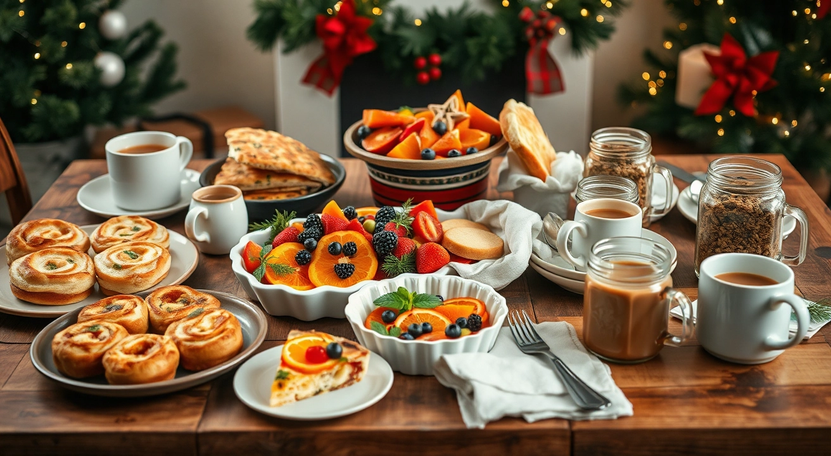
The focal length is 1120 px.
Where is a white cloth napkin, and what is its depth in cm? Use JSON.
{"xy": [527, 380], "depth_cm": 107.5}
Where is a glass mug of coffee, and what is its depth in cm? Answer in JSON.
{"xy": [631, 301], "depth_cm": 108.4}
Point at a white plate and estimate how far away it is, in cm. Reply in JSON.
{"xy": [311, 406], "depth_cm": 105.0}
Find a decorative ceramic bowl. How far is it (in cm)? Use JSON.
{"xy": [425, 349], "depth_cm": 109.0}
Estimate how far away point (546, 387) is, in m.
1.06
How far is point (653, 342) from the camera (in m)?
1.11
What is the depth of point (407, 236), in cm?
127.7
